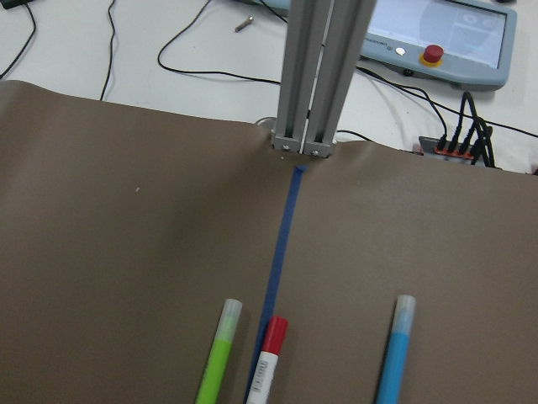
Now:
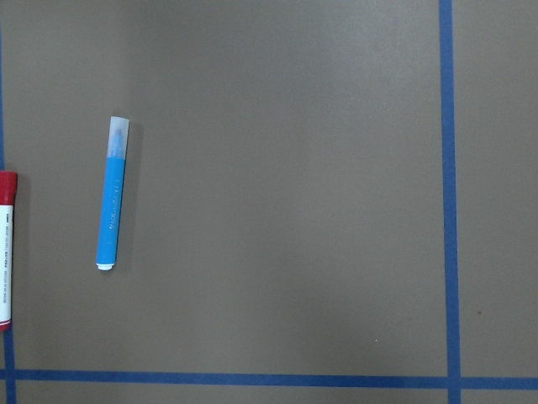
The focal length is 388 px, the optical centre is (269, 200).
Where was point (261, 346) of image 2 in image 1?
out of view
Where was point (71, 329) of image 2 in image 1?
out of view
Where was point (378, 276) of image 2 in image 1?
out of view
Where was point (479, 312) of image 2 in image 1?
out of view
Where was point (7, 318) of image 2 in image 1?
out of view
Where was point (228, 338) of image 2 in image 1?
out of view
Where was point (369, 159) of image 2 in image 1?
out of view
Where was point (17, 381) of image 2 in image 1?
out of view
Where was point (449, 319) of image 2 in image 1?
out of view
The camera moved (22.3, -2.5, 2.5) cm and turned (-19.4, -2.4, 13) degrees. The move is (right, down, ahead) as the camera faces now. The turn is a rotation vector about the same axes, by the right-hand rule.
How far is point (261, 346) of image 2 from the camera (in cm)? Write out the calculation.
In image 1: out of view, so can't triangulate
Estimated depth ≈ 33.4 cm
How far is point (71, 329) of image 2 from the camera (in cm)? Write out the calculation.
In image 1: out of view, so can't triangulate
Estimated depth ≈ 35.4 cm
